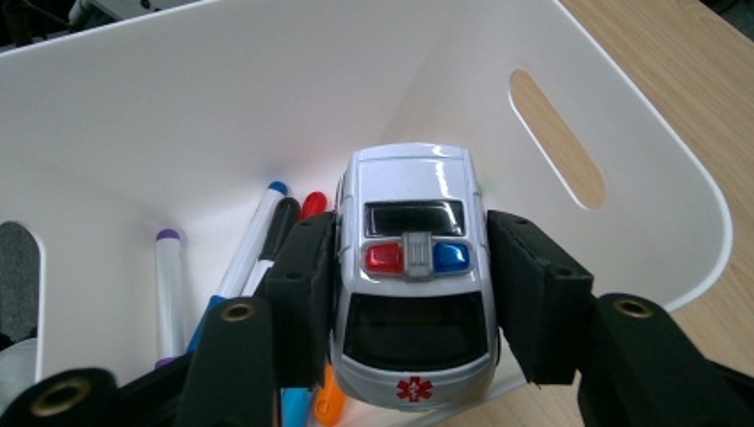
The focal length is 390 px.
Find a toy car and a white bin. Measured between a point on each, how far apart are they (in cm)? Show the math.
Toy car: at (415, 342), depth ≈ 8.1 cm
White bin: at (187, 104), depth ≈ 20.1 cm
Offset in the image plane ≈ 13.6 cm
Depth offset = 20.1 - 8.1 = 12.0 cm
Distance = √(offset in the image plane² + depth offset²) = √(13.6² + 12.0²) = 18.1 cm
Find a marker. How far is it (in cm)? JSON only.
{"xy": [249, 248], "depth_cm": 25.5}
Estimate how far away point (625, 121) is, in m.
0.15
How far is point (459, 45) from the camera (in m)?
0.22
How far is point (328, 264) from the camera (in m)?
0.09
